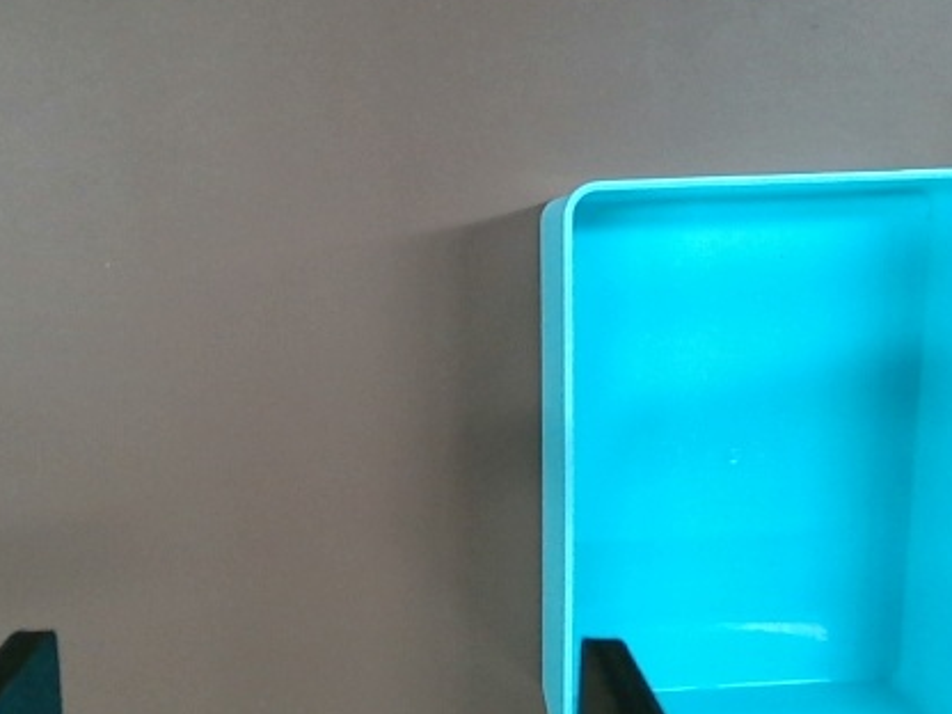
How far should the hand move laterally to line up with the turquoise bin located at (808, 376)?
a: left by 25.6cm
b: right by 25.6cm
b: right by 25.6cm
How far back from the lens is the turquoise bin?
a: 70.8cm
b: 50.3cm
b: 50.3cm
